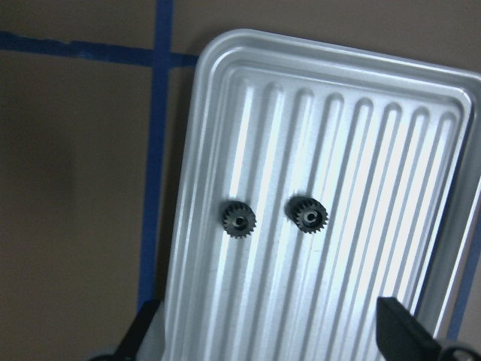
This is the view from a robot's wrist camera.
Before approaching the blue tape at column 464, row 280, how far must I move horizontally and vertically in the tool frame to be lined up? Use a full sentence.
It's 15.7 cm to the right and 2.9 cm down in the gripper's frame.
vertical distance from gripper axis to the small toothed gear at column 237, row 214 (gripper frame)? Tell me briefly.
Estimate: 2.9 cm up.
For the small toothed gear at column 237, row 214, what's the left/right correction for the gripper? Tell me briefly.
Probably 1.5 cm to the left.
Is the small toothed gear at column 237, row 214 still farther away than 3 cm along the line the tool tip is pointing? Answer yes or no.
Yes.
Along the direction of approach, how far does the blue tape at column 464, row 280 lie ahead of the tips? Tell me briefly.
Approx. 10.2 cm.
